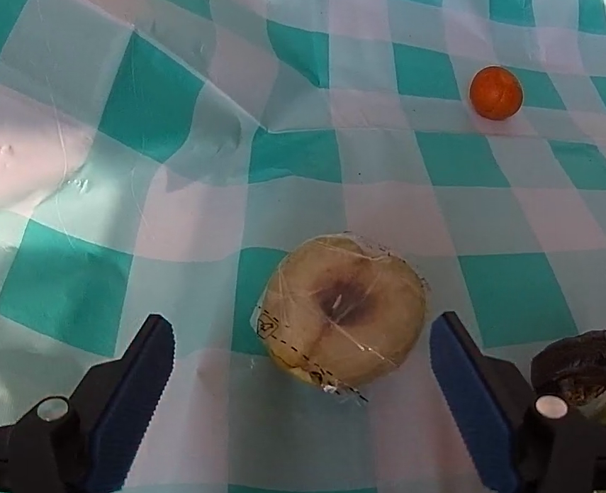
Q: What is the distance between the camera and the checked tablecloth at (23, 99)? Use meters.
A: 0.145
Q: Out of the point at (487, 323) and the wrapped half apple at (345, 308), which is closer in?
A: wrapped half apple at (345, 308)
Q: Can you see whether the point at (195, 137) or the point at (23, 492) is farther from the camera?
A: point at (195, 137)
Q: Would you say the point at (561, 357) sits under 0.2 metres away from the camera? Yes or no?
A: Yes
Q: I'd like to know how much farther the point at (486, 96) is than the point at (409, 196) from where the camera is. Use meters.
A: 0.050
Q: How far away does the point at (503, 170) sit from the point where this was shot? Use meters.
A: 0.271
